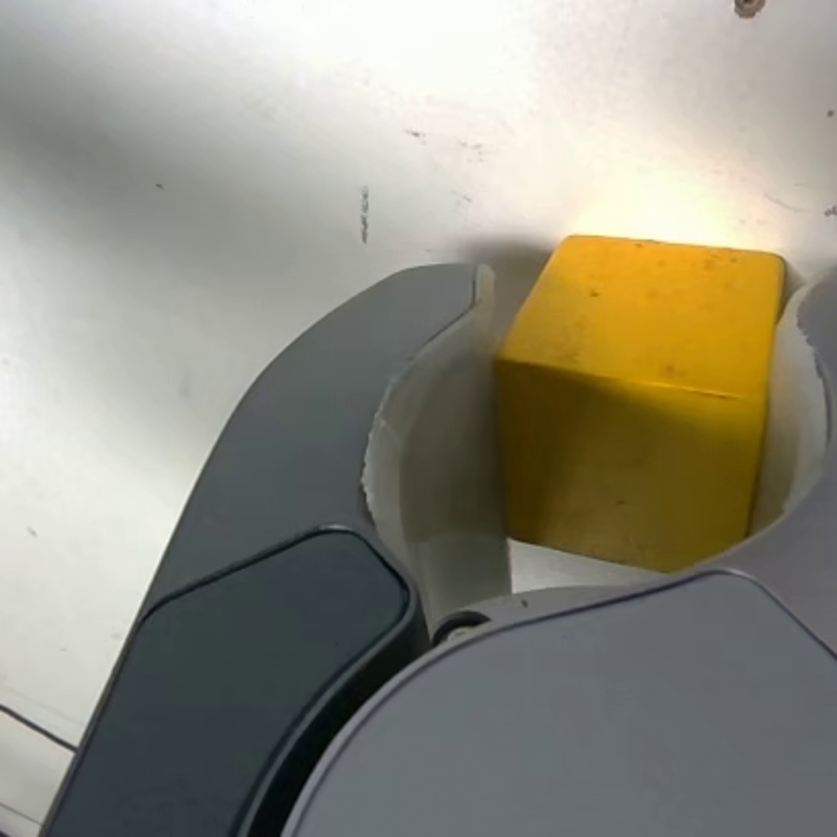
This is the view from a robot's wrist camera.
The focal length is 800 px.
[request] Judging by the image, how wide do you think the yellow cube @ 635,350 is?
(a) 2.4 inches
(b) 0.9 inches
(c) 3.9 inches
(d) 1.5 inches
[reply] (d) 1.5 inches
[request] From end to end, how long is the yellow cube @ 635,350?
(a) 2.1 inches
(b) 0.8 inches
(c) 1.3 inches
[reply] (a) 2.1 inches
